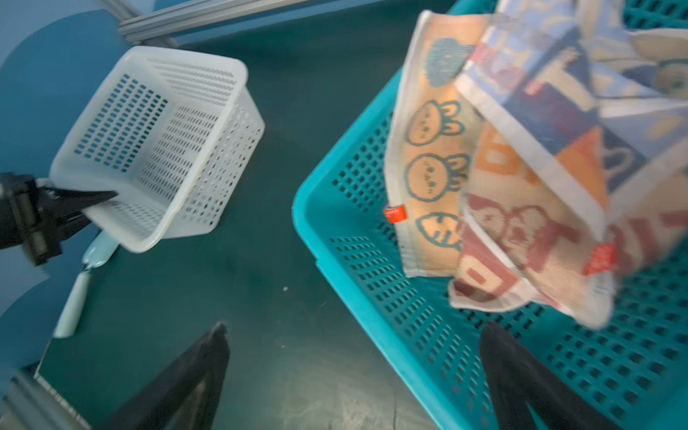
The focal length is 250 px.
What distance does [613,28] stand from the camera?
0.637ft

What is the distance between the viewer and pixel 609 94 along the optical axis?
168mm

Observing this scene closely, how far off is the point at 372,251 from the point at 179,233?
253 millimetres

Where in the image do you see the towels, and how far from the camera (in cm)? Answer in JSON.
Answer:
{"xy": [492, 173], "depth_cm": 21.1}

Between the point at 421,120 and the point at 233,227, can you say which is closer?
the point at 421,120

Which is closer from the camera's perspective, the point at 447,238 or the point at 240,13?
the point at 447,238

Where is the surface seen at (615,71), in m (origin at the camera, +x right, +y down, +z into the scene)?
(0.192, -0.095, 0.169)

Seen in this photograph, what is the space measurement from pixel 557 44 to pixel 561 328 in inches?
8.67

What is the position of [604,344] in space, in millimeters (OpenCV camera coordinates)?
(187, 86, 186)

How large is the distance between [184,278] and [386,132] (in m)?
0.376

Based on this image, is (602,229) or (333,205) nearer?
(602,229)

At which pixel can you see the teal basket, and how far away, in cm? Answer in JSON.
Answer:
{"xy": [309, 220], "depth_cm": 23.9}

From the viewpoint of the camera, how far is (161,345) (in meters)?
0.397

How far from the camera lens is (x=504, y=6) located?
0.660ft

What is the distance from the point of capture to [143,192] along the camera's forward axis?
47.2 cm

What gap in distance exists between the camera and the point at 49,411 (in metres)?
0.453

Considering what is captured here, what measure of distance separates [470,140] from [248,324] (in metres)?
0.344

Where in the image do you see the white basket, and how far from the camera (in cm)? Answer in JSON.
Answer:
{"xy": [152, 142], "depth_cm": 50.6}

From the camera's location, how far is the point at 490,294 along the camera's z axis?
22.9 centimetres

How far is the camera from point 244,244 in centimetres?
38.3
